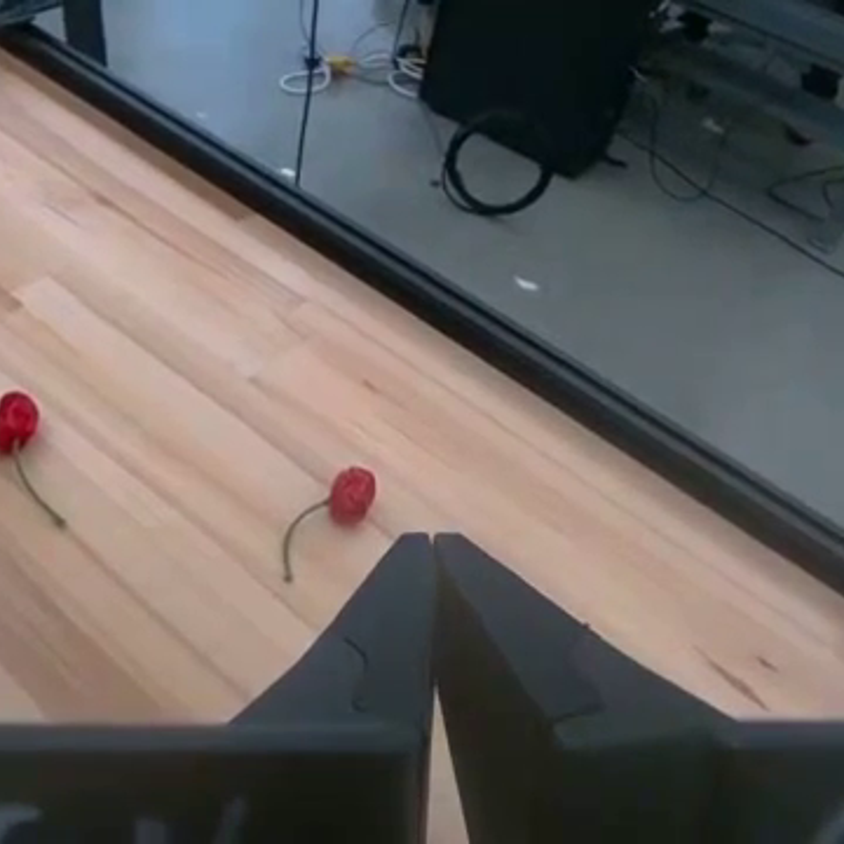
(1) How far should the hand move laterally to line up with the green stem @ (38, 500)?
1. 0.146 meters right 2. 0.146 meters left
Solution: 2
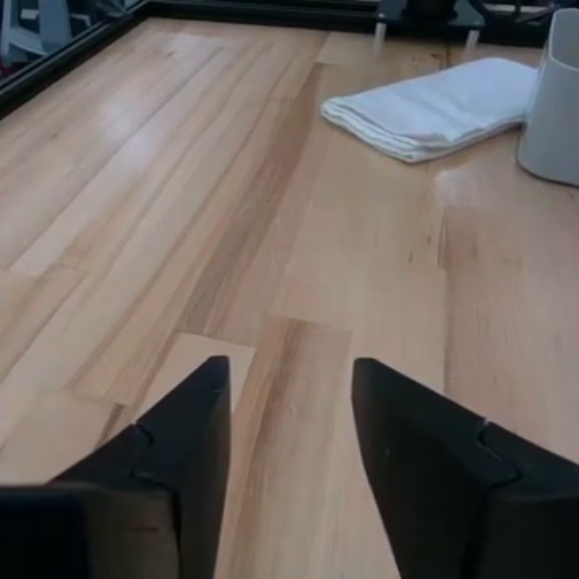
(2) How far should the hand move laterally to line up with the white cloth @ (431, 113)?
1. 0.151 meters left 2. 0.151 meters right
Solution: 2
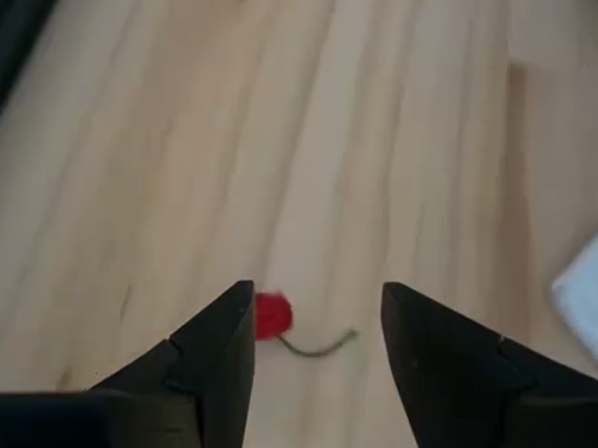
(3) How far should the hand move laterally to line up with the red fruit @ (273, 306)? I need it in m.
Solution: 0.012 meters left
